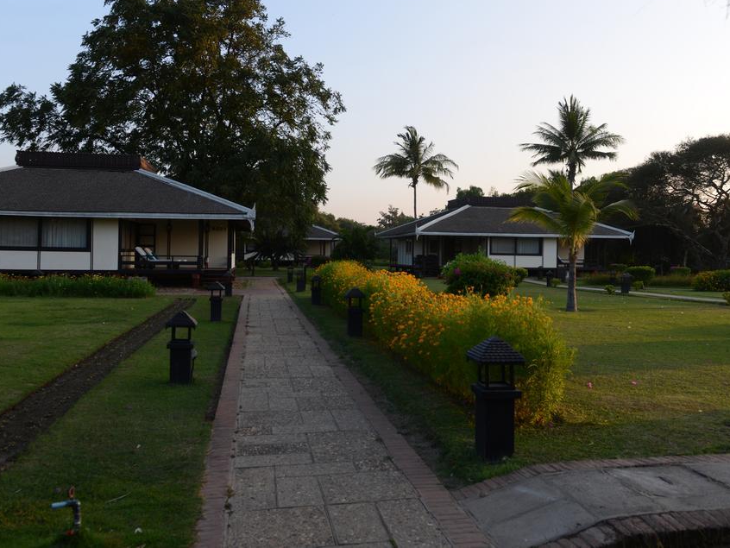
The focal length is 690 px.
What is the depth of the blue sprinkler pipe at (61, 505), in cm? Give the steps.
Endpoints: (56, 501), (78, 532)
True size ≈ 21.5 cm
Size in the image = √((78 - 56)² + (532 - 501)²) = 38 px
Depth = focal length × true size / size in the image = 690 × 21.5 / 38 = 390.4 cm
